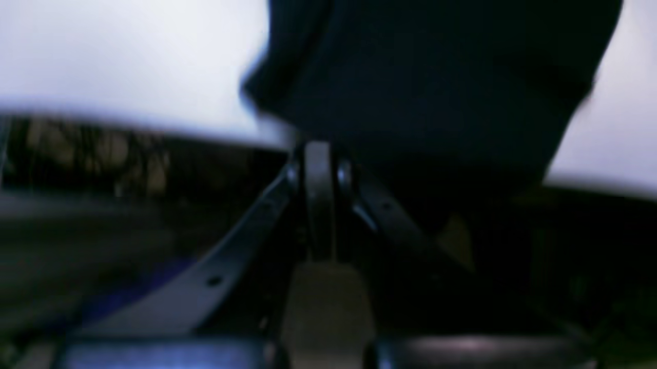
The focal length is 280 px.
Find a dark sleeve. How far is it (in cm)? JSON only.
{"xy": [436, 77], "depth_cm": 18.1}
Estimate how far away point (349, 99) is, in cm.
17.7
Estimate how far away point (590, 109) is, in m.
0.19
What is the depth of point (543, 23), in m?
0.19
